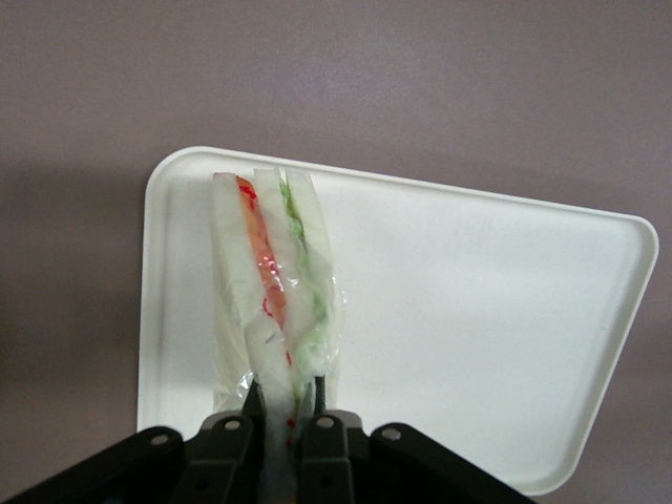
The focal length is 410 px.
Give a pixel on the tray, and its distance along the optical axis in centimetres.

473,315, 32 cm

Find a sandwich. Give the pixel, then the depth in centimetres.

274,300, 17 cm

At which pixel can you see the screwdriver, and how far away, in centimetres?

I can't see the screwdriver here.

